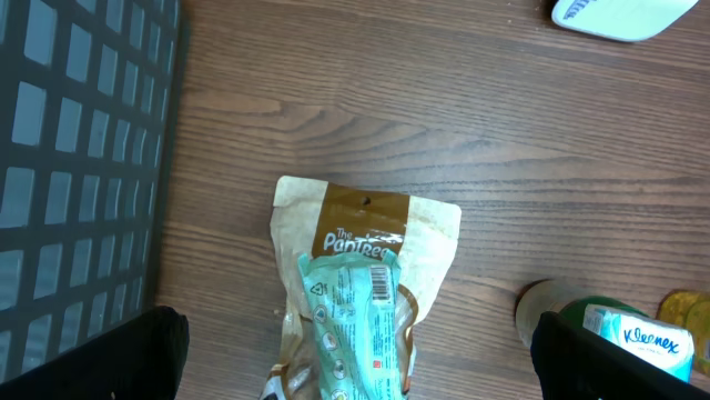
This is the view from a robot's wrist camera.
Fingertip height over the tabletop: 22cm.
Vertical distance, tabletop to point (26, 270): 16cm.
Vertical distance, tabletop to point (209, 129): 0cm.
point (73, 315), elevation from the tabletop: 12cm.
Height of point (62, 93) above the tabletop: 15cm.
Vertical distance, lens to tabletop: 32cm.
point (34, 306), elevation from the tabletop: 15cm.
